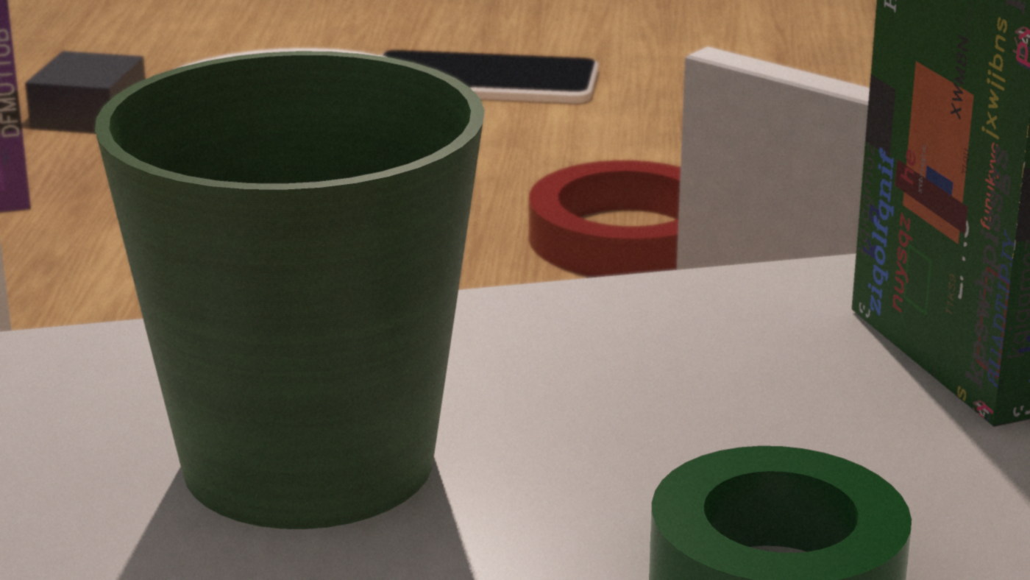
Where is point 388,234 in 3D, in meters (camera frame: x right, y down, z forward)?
(-0.026, -0.011, 0.416)

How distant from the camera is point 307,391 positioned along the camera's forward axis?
43.1 centimetres

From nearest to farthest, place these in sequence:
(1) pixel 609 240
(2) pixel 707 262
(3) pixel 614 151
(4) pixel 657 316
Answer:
(4) pixel 657 316 < (2) pixel 707 262 < (1) pixel 609 240 < (3) pixel 614 151

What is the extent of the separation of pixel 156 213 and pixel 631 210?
0.742 meters

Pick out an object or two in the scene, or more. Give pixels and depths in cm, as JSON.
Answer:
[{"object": "block", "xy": [78, 89], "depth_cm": 123.7}, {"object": "phone", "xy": [513, 74], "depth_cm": 132.2}]

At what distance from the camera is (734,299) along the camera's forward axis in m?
0.557

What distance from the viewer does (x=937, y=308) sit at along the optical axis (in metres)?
0.507

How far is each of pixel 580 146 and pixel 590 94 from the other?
7.8 cm

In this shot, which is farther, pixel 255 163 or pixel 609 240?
pixel 609 240

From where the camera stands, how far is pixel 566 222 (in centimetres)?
106.8

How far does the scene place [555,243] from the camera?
107.1 centimetres

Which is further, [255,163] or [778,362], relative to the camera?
[778,362]

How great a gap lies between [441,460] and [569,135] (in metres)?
0.782

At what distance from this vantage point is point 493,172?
1.193 metres

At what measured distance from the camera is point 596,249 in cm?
105.7

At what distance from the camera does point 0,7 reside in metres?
1.091

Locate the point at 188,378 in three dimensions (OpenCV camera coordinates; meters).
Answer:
(-0.070, 0.019, 0.438)

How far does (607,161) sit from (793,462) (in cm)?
71.3
